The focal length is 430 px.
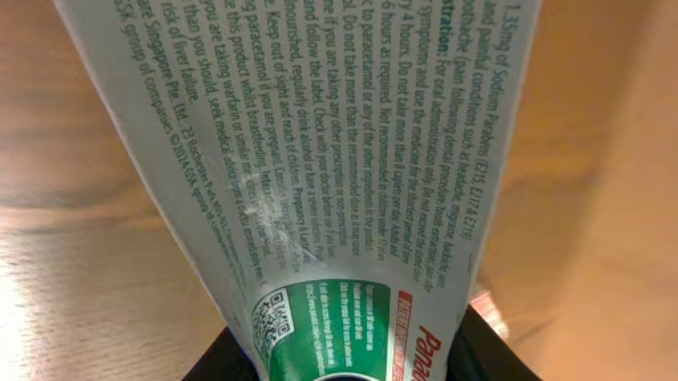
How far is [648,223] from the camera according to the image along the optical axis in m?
0.488

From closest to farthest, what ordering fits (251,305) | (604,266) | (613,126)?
(251,305) → (613,126) → (604,266)

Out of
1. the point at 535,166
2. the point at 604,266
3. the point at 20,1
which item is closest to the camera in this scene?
the point at 20,1

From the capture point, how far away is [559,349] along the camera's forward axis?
0.567 m

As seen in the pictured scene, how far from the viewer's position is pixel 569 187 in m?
0.484

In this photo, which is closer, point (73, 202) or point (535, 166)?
point (73, 202)

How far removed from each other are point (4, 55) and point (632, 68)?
0.549 meters

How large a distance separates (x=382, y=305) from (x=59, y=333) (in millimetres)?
241

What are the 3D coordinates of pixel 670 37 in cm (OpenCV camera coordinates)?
(35.5, -16.3, 44.6)

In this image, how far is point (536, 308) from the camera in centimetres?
54.4

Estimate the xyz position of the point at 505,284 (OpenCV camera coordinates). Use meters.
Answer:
(0.185, 0.105, 0.480)

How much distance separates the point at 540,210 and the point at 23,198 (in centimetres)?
45.3

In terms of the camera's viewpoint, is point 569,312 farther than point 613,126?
Yes

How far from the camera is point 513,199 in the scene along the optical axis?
17.02 inches

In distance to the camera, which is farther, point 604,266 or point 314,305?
point 604,266

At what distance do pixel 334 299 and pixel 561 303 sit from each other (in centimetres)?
56.6

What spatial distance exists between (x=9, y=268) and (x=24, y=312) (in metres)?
0.027

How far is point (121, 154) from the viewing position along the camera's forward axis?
0.736 ft

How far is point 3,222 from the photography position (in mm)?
207

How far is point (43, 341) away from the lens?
238 millimetres

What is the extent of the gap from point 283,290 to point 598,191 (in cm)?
53.3

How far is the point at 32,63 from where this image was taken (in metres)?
0.191

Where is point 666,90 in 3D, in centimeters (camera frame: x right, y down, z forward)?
(35.7, -10.9, 45.7)
